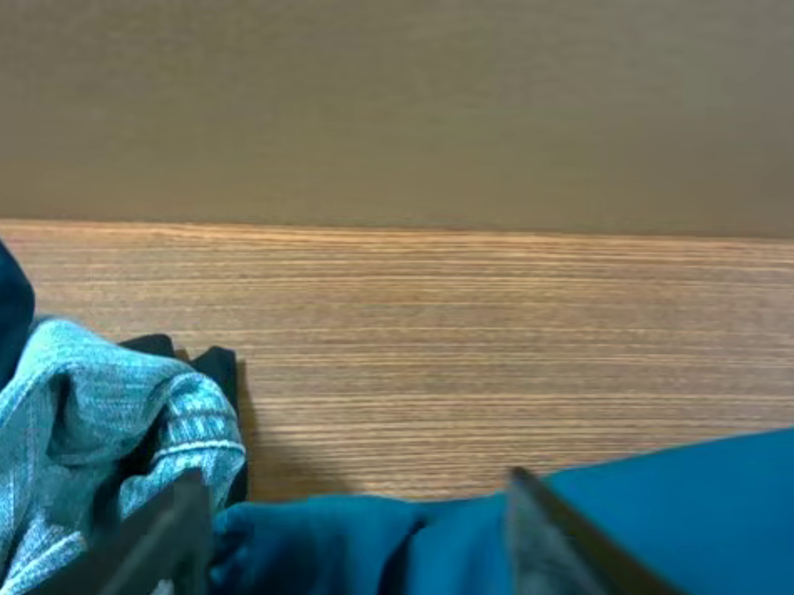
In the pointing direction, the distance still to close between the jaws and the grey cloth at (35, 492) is 1.0 centimetres.
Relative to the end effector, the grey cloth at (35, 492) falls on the left.
